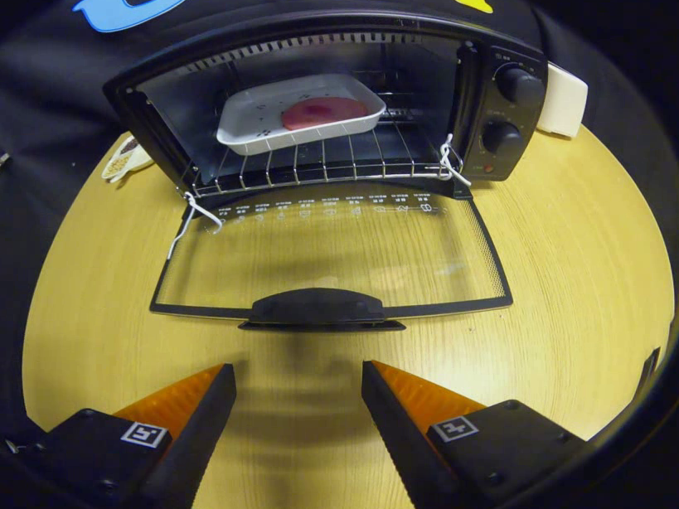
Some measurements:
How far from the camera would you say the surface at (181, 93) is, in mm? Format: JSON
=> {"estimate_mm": 181}
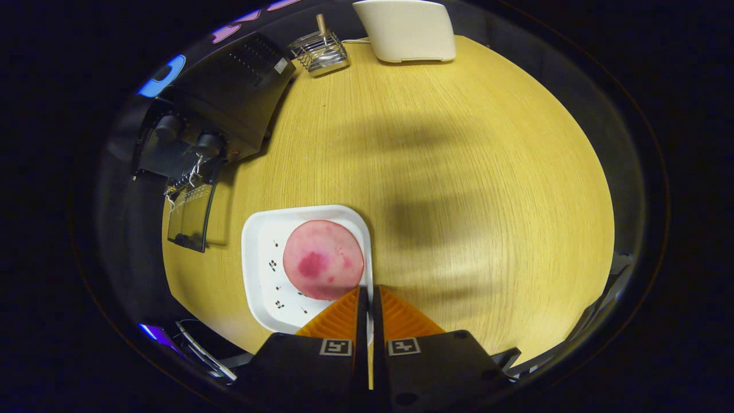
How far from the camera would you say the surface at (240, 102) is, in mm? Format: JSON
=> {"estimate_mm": 137}
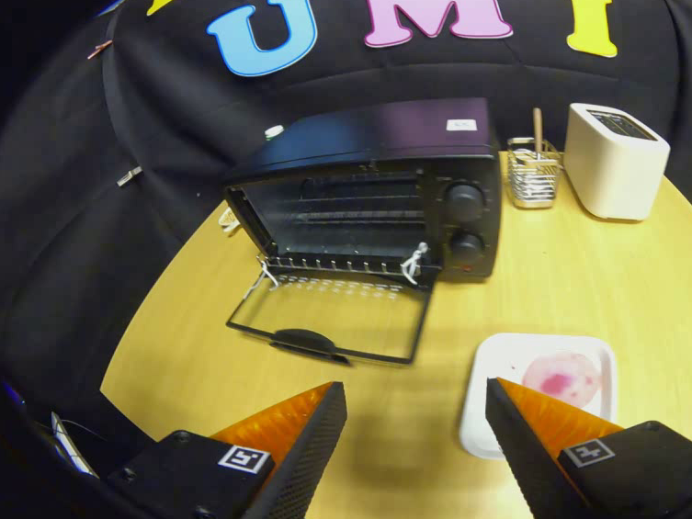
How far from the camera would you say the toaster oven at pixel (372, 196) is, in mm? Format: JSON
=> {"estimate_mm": 472}
